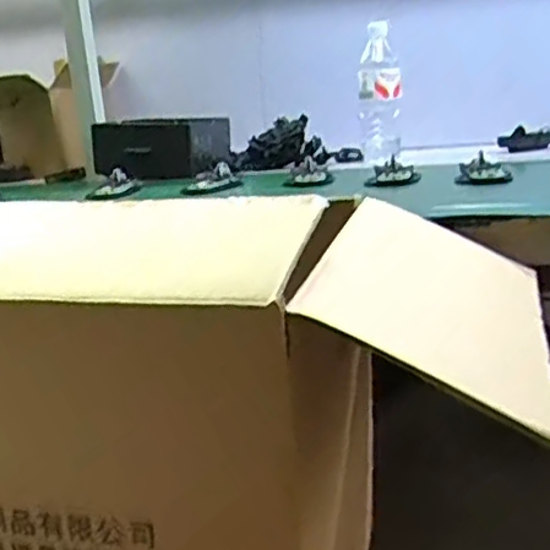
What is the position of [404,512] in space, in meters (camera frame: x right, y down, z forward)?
(0.224, 0.410, 1.285)

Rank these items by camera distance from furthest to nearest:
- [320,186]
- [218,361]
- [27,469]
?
[320,186] > [27,469] > [218,361]

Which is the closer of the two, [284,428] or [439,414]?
[284,428]

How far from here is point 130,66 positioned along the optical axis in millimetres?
1620

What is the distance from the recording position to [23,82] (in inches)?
56.50

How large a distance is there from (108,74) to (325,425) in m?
1.227

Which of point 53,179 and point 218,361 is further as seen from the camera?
point 53,179

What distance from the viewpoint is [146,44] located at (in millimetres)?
1596

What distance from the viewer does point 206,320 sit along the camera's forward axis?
1.543 feet

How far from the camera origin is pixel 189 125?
1330 millimetres

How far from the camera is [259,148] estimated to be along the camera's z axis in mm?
1349

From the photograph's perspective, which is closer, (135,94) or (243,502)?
(243,502)

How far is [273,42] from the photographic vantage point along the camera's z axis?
148.7 centimetres

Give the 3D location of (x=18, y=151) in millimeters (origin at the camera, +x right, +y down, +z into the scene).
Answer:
(-500, -241, 1487)

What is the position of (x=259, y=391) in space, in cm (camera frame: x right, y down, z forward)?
(-1.0, 7.4, 47.3)

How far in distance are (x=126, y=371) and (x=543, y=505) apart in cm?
102.6

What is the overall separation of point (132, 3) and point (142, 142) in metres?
0.414

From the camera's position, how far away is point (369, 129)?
134.1 cm

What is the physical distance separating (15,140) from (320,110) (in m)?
0.593

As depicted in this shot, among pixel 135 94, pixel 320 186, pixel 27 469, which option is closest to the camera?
pixel 27 469

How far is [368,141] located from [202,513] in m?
0.955

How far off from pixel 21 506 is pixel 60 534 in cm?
3.6

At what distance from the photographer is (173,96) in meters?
1.610
